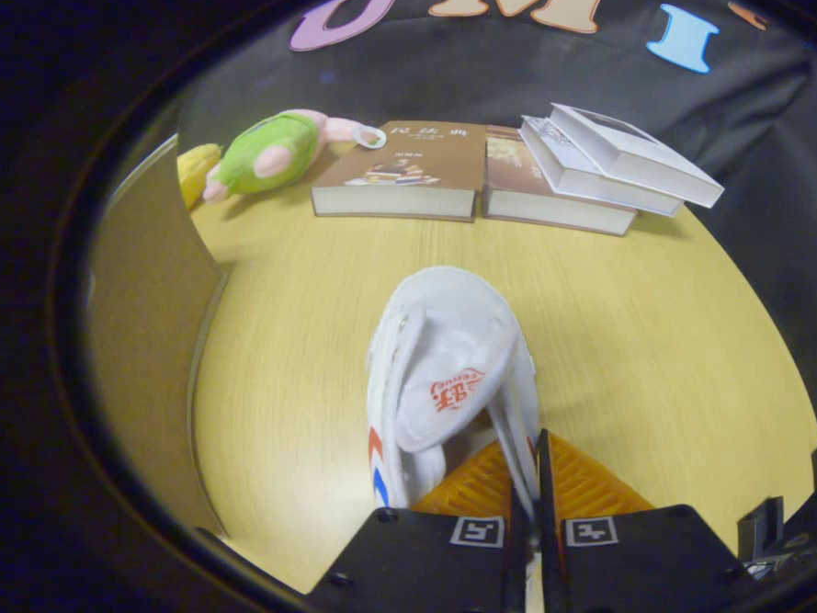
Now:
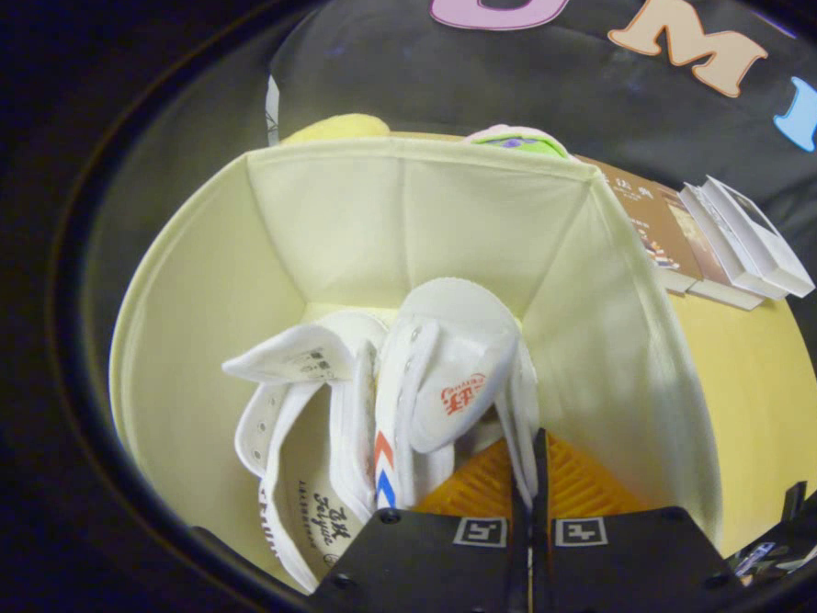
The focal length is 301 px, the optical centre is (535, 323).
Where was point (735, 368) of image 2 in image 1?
[569, 310]
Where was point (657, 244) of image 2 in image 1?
[419, 167]
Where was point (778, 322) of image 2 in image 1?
[687, 250]
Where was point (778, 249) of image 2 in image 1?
[645, 146]
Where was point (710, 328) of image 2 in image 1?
[516, 256]
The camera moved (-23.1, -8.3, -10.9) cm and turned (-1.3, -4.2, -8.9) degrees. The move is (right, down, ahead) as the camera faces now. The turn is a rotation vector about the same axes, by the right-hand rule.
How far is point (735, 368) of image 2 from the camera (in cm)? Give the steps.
Match in image 1: (569, 310)
Lens distortion: too large to triangulate
Depth ≈ 35.0 cm
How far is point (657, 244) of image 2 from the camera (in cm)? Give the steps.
Match in image 1: (419, 167)
Lens distortion: too large to triangulate
Depth ≈ 36.4 cm
